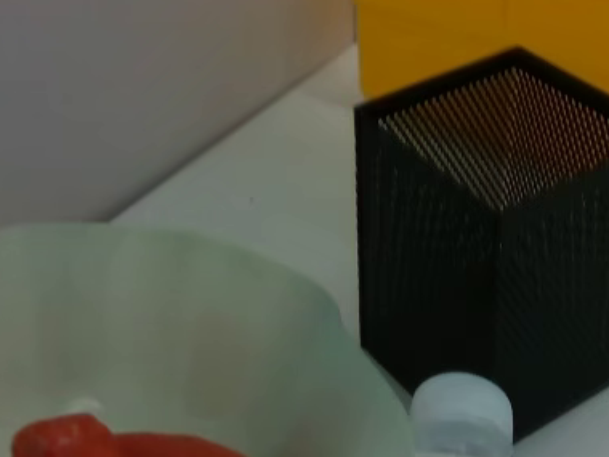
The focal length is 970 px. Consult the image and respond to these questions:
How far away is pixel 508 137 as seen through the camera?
1.183 feet

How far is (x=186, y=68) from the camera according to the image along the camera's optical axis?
46.5cm

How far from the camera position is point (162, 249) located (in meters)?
0.35

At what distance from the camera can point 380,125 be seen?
0.31 metres

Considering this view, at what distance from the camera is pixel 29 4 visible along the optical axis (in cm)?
38.1

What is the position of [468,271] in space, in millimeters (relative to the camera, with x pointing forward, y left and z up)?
(293, -49, -13)

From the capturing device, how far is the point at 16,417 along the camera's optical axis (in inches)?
14.10

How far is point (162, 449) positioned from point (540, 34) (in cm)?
25.5

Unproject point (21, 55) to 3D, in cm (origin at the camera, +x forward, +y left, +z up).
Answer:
(38.7, 11.1, 6.8)

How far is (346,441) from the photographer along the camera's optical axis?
298 millimetres

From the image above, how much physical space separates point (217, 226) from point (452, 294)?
182 millimetres

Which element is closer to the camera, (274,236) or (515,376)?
(515,376)

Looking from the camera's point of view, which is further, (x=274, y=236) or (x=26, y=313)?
(x=274, y=236)

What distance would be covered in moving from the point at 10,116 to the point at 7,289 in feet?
0.27

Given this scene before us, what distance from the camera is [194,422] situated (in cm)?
35.6

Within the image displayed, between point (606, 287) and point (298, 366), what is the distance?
4.12 inches

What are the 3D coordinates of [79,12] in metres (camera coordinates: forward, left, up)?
(0.402, 0.092, 0.089)

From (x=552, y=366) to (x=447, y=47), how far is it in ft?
0.63

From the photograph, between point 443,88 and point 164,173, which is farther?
point 164,173

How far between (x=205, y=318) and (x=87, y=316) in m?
0.04

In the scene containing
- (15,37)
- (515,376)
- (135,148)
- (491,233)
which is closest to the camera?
(491,233)

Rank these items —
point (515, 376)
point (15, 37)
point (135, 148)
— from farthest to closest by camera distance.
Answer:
point (135, 148)
point (15, 37)
point (515, 376)

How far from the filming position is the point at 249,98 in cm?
51.4
